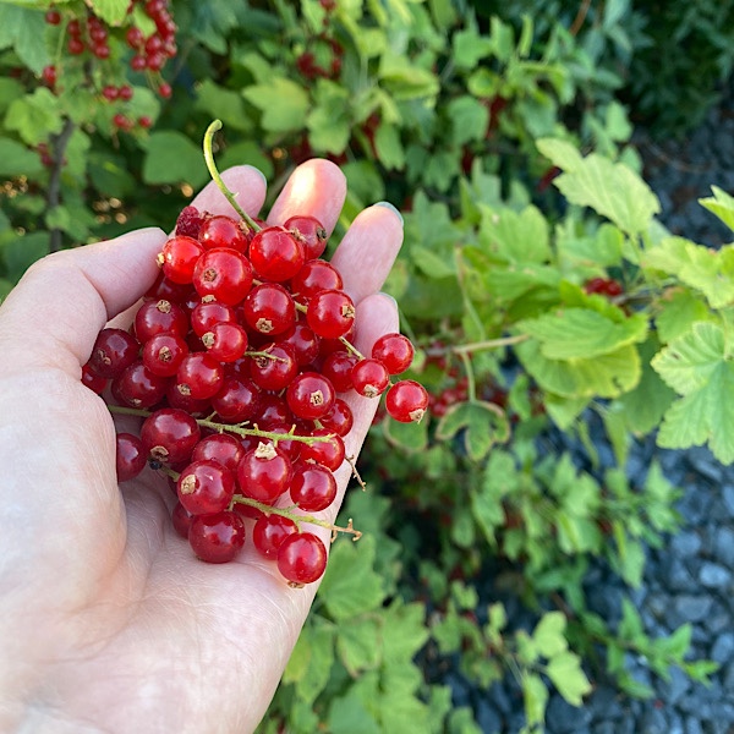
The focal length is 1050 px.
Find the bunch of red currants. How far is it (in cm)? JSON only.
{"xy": [247, 387], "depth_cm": 22.8}
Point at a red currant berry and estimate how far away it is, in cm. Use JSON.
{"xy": [264, 474], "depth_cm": 21.2}
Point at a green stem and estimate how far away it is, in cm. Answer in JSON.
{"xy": [228, 427], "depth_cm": 21.9}
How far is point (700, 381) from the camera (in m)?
0.24
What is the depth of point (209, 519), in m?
0.22
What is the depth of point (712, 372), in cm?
24.1
